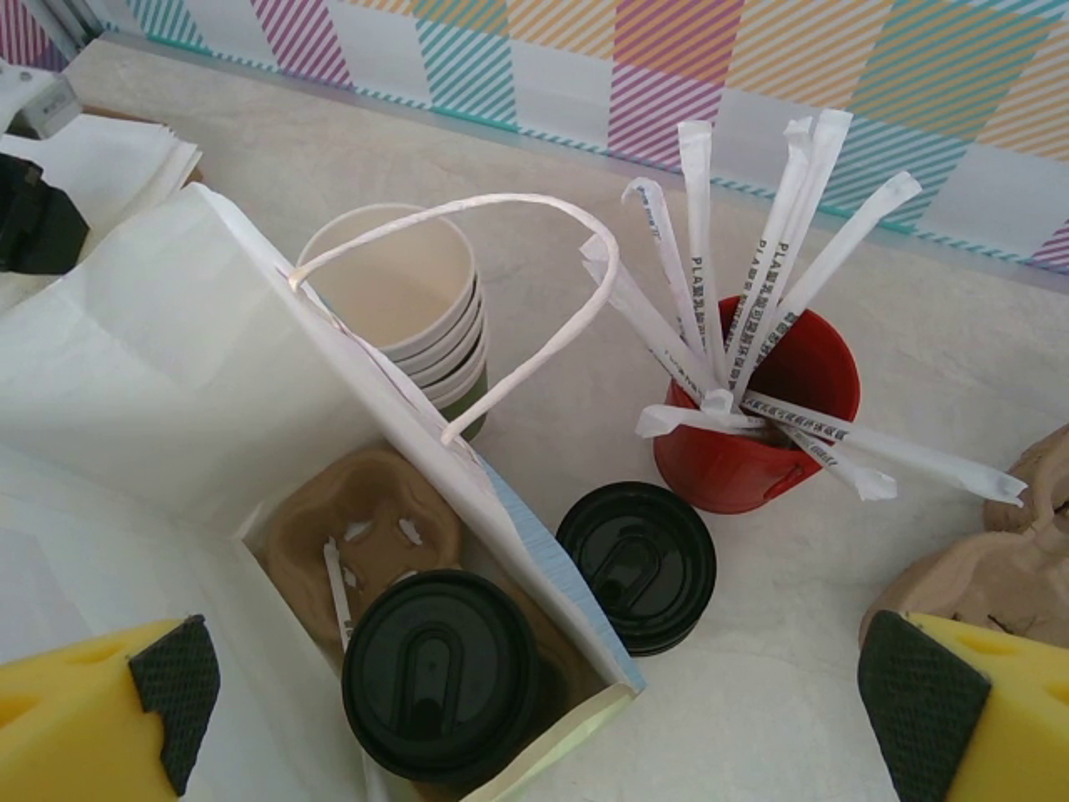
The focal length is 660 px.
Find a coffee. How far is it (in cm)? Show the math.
Location: (438, 677)
Endpoints: (368, 754), (517, 605)
Span in pixels = √((517 − 368)² + (754 − 605)²) = 211 px
Physical span ≈ 8.8 cm
Distance from the camera = focal length × physical span / span in pixels = 660 × 8.8 / 211 = 27.5 cm
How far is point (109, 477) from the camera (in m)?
0.279
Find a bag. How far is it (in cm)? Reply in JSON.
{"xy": [151, 385], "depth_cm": 25.8}
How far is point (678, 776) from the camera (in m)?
0.369
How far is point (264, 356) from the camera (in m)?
0.294
